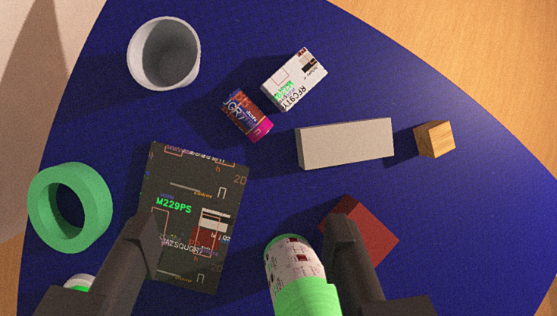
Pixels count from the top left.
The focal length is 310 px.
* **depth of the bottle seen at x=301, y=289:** 10.4 in
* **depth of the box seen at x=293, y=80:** 13.6 in
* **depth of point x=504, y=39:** 49.0 in
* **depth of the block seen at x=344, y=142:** 14.3 in
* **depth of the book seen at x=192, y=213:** 14.6 in
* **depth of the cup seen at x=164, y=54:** 13.8 in
